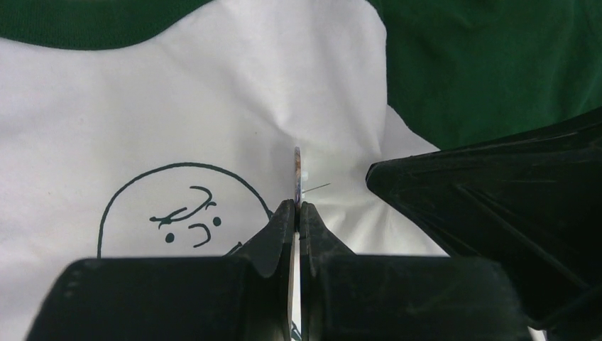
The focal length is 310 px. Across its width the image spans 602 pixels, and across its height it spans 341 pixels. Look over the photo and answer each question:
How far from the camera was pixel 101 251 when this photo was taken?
0.537ft

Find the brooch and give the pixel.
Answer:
[297,171]

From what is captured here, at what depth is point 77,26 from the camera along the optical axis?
0.155m

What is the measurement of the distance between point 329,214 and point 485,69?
0.158 meters

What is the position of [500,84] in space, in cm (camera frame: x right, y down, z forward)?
(15.0, -6.5, 22.8)

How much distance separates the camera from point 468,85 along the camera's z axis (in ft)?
0.721

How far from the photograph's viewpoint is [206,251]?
0.179 meters

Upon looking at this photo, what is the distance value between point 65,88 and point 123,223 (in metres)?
0.076

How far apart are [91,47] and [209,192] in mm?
97

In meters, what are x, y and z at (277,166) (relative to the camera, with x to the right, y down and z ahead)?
(-0.015, -0.003, 0.188)

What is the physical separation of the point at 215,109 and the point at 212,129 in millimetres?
12

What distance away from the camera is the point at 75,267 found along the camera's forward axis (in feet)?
0.110

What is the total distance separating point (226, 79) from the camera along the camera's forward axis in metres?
0.176

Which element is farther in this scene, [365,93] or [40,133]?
[365,93]

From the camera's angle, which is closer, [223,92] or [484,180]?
[484,180]

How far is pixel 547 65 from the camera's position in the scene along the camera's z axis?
239mm

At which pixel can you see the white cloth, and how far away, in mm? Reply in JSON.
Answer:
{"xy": [214, 93], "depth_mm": 175}

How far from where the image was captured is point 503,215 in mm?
107
